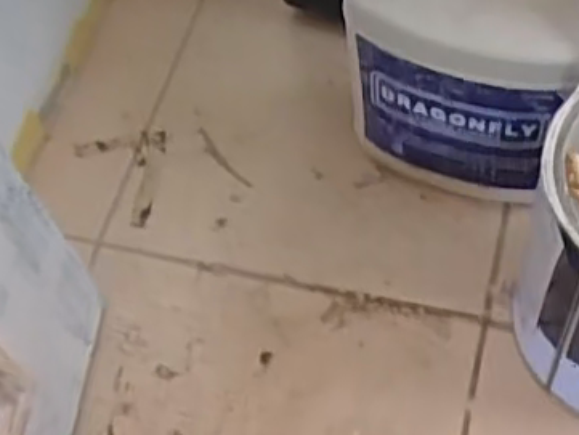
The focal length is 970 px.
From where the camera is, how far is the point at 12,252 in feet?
1.927

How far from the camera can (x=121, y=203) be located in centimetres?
80.5

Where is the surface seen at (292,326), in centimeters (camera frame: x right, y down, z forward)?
(0.3, 8.1, 72.7)

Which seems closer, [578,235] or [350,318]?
[578,235]

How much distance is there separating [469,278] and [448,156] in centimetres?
10.0

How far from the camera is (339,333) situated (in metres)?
0.714

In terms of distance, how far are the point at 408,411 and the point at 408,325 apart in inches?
2.47

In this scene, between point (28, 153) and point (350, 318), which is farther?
point (28, 153)

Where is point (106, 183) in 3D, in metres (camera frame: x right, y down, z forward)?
(-0.149, -0.028, 0.814)

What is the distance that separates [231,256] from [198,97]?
0.165 m

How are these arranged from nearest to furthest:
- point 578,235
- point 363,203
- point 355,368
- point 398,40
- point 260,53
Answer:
point 578,235 < point 398,40 < point 355,368 < point 363,203 < point 260,53

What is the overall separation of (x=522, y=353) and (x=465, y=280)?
0.085 meters

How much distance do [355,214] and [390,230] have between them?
0.110 feet

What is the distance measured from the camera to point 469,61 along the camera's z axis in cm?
61.0

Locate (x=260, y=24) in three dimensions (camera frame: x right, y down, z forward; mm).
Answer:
(-26, -174, 875)

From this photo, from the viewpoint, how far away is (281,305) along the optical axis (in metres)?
0.740

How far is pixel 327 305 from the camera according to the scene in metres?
0.741

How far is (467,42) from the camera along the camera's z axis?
1.968 ft

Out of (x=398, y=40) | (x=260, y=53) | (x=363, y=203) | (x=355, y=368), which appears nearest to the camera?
(x=398, y=40)

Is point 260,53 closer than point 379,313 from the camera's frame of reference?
No

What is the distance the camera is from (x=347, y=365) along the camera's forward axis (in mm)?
704

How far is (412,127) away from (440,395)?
19.3 centimetres

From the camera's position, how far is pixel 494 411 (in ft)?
2.221
